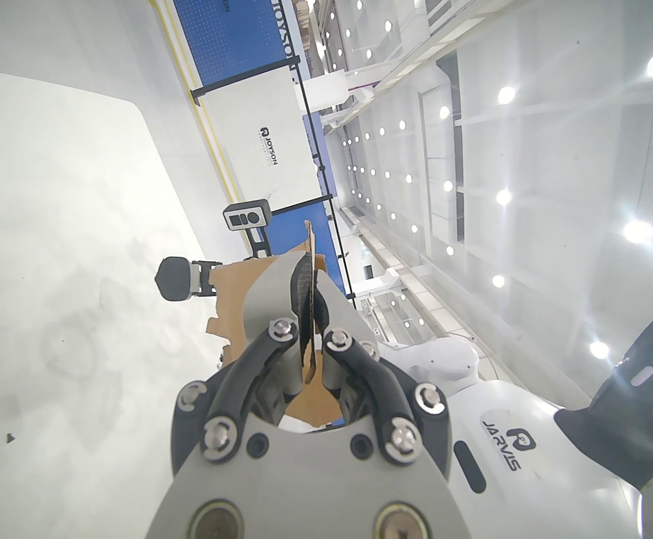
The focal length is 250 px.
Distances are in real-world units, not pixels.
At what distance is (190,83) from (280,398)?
3.40m

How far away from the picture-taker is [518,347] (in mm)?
4125

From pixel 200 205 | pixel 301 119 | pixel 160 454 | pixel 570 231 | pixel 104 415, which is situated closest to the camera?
pixel 104 415

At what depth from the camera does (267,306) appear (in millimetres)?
102

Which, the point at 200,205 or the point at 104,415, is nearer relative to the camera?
the point at 104,415

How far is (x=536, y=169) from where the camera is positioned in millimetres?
3082

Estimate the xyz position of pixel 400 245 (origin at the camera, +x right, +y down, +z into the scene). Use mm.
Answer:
(2548, -833, 6983)

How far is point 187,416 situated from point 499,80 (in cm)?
495.7

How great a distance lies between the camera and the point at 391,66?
181.57 inches

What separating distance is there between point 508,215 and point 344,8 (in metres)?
5.56

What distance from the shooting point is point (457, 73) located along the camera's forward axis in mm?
3855

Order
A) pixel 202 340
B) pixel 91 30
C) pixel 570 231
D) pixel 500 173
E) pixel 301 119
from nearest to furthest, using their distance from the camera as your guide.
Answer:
pixel 202 340, pixel 91 30, pixel 301 119, pixel 570 231, pixel 500 173

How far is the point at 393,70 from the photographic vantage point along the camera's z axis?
4542mm

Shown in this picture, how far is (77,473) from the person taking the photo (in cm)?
23.3

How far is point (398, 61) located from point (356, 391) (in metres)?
6.22

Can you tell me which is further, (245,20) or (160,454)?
(245,20)

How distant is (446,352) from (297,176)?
2.73m

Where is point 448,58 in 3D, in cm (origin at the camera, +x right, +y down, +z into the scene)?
(233.0, -367.9, 390.2)

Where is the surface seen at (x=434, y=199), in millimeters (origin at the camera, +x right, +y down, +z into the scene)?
(2652, -1612, 5215)

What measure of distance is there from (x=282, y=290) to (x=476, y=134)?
5.11 meters

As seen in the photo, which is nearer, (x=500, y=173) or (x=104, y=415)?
(x=104, y=415)

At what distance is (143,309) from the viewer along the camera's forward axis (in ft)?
1.32

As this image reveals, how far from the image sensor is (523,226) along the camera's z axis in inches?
137.58
